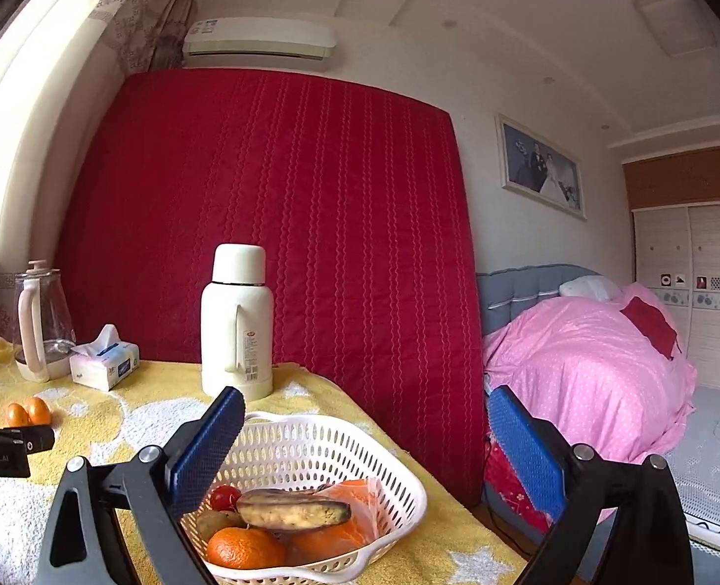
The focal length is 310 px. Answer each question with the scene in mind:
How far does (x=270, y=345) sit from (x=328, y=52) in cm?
164.4

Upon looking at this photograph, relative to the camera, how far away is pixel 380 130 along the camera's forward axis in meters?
1.265

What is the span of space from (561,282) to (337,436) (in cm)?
197.6

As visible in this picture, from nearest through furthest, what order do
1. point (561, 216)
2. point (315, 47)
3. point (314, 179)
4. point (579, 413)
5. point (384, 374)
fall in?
1. point (579, 413)
2. point (384, 374)
3. point (314, 179)
4. point (315, 47)
5. point (561, 216)

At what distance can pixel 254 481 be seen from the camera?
0.230 meters

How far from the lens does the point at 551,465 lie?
60mm

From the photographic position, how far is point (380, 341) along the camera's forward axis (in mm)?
1056

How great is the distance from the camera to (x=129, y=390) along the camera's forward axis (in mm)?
376

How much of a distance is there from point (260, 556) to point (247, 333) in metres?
0.357

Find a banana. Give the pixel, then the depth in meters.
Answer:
(293, 510), 0.142 meters

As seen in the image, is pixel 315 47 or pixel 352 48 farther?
pixel 352 48

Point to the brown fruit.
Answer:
(214, 522)

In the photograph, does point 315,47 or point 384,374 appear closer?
point 384,374

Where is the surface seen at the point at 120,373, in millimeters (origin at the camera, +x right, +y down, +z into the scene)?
(-418, 135, 395)

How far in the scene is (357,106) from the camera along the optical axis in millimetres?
1255

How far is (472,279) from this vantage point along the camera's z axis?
1.239 metres

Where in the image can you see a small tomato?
(225,497)

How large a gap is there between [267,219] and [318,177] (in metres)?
0.269

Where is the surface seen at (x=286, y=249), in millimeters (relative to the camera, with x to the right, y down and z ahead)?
(-257, -150, 1038)

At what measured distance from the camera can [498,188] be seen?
1.795 metres
